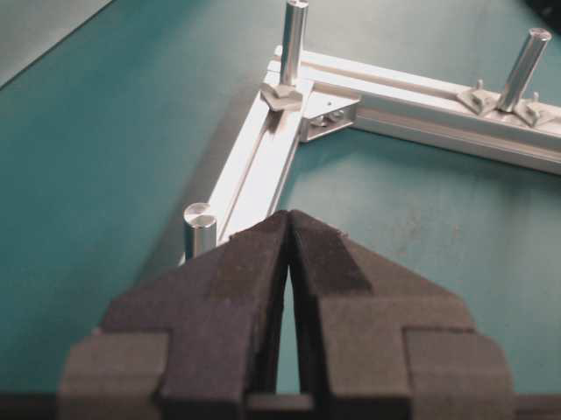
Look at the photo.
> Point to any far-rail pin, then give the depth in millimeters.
(199, 228), 197 millimeters
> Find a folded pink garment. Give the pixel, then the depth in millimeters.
I don't see a folded pink garment.
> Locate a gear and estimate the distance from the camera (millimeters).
I don't see a gear.
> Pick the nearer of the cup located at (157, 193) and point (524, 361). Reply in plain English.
I can't spot any cup.
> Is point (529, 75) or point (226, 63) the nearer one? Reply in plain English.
Point (529, 75) is nearer the lens.
